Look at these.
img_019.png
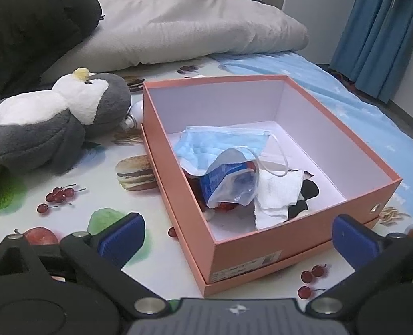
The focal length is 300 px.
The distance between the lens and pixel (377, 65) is 1.964 m.
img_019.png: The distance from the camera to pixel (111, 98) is 0.504 m.
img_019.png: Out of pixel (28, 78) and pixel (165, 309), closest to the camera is pixel (165, 309).
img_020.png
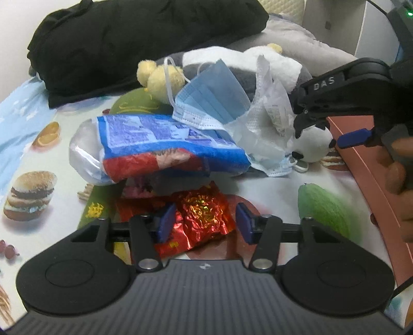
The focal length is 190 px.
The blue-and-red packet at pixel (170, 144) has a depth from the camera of 0.137 m.
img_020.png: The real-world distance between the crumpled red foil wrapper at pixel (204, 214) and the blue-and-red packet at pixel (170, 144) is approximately 0.066 m.
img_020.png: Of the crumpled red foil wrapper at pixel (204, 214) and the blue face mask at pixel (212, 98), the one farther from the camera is the blue face mask.
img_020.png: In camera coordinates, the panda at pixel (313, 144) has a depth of 0.217 m.
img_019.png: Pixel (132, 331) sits 0.054 m from the camera.
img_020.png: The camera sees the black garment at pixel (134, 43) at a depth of 0.323 m.
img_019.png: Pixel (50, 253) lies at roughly 0.087 m from the camera.
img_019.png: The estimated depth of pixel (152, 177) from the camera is 0.502 m.
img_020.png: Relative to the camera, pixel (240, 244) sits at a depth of 0.162 m.
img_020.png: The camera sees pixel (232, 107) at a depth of 0.222 m.
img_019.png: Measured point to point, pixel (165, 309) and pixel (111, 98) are 0.494 m apart.
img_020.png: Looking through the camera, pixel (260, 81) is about 0.232 m away.
